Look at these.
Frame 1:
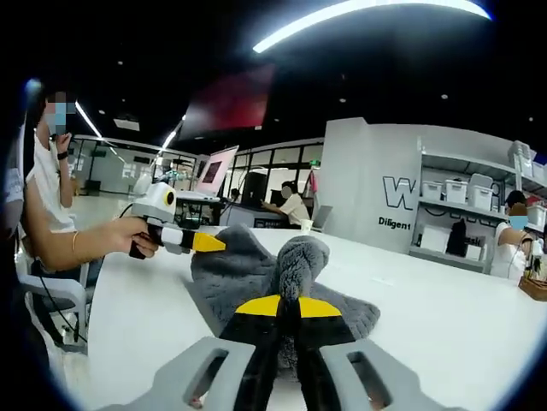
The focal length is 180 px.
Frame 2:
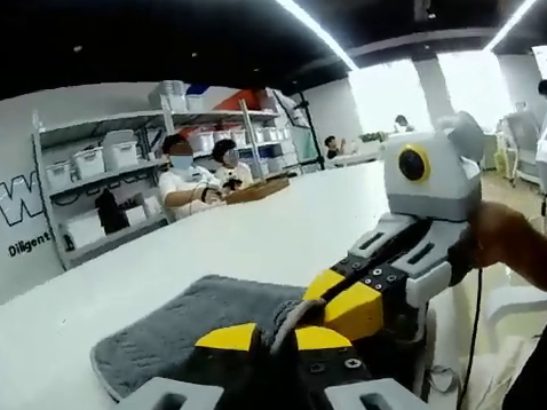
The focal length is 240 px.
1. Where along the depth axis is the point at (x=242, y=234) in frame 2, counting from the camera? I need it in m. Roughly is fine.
around 0.7m
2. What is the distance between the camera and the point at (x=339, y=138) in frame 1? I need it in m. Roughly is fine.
around 2.8m
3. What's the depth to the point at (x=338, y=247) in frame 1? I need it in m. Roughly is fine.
around 0.8m
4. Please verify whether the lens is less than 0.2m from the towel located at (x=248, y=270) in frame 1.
no
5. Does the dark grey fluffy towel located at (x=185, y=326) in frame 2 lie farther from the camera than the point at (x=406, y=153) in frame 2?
yes
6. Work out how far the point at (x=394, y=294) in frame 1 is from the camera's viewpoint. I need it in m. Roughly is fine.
around 0.3m
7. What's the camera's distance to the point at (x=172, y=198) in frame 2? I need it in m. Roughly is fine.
around 1.5m
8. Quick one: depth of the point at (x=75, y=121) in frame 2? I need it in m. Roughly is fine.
around 1.6m
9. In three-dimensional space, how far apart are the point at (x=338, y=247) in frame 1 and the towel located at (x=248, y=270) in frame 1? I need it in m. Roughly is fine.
around 0.7m
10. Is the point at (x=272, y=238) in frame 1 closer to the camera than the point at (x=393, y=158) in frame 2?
no
